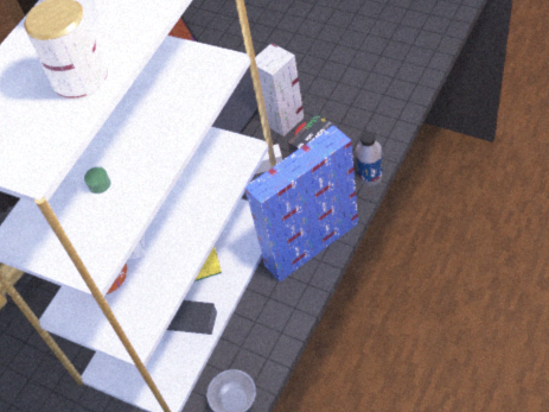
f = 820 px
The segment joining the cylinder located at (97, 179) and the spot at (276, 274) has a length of 0.53 m.
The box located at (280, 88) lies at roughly 1.77 m from the camera.
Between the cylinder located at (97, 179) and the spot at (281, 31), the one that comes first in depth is the cylinder located at (97, 179).
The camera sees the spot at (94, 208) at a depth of 1.23 m.
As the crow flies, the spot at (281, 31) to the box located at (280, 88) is 0.37 m.
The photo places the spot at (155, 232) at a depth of 1.47 m.
